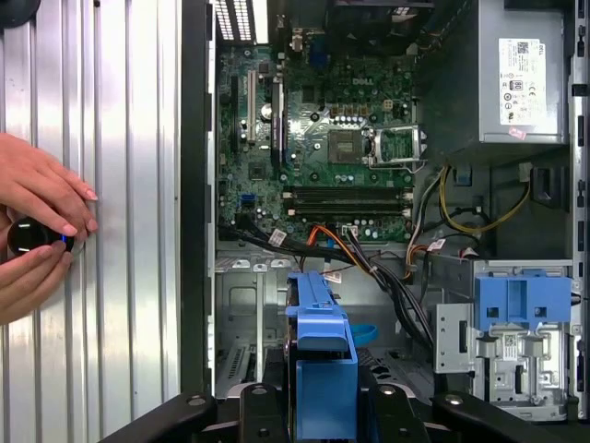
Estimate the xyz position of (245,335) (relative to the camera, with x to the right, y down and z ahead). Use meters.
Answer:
(-0.060, 0.140, 0.467)

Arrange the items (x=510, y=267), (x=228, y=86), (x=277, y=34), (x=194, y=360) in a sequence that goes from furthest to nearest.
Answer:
(x=228, y=86)
(x=277, y=34)
(x=510, y=267)
(x=194, y=360)

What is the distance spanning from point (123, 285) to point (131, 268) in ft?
0.079

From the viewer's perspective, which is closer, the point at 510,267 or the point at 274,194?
the point at 510,267

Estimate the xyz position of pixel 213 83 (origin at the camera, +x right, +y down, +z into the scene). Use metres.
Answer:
(-0.066, -0.118, 0.304)

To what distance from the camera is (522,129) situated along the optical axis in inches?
12.76

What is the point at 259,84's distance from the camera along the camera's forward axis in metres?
0.452

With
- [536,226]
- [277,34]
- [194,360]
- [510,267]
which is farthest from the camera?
[277,34]

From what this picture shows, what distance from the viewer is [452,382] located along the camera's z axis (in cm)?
34.1

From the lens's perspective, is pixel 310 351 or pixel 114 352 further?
pixel 114 352

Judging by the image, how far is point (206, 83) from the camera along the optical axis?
301 millimetres

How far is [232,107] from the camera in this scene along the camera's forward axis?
1.479ft

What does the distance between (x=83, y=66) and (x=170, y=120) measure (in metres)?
0.131

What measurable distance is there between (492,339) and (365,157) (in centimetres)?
24.8

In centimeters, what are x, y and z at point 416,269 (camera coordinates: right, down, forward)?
(14.5, 5.1, 43.0)

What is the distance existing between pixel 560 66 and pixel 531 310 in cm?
21.9

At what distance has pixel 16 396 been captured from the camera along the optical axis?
45.9 centimetres

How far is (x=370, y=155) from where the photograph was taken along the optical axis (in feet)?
1.496

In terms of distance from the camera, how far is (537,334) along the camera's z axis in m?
0.321

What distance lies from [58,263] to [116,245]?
0.221 feet

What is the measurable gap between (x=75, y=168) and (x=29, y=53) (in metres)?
0.158

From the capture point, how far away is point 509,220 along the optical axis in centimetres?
42.5

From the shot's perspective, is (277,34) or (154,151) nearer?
(277,34)
